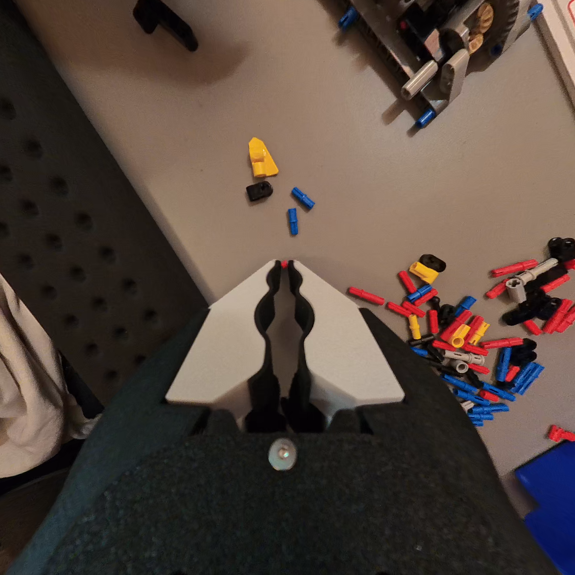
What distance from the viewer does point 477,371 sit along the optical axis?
162 mm

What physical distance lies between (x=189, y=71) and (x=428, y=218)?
0.16 meters

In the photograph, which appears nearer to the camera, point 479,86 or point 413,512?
point 413,512

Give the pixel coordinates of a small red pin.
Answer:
(284,264)

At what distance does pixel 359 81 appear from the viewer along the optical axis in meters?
0.14

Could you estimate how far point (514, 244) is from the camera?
149 millimetres

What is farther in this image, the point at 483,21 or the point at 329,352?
the point at 483,21

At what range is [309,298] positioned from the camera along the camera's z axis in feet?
0.33

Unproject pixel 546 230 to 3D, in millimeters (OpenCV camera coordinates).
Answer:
(157, -35, 146)

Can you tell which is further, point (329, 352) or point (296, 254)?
point (296, 254)

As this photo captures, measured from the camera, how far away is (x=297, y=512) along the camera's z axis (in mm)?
42

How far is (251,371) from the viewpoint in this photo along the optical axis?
2.79 inches

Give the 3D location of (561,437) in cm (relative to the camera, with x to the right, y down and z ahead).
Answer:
(19.0, 10.4, 16.7)

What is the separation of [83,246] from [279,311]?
122 mm

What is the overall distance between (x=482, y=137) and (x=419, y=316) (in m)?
0.11

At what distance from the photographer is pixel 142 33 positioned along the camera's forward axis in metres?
0.14

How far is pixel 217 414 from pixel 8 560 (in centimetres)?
40.6

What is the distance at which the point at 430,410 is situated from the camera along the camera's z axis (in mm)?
61
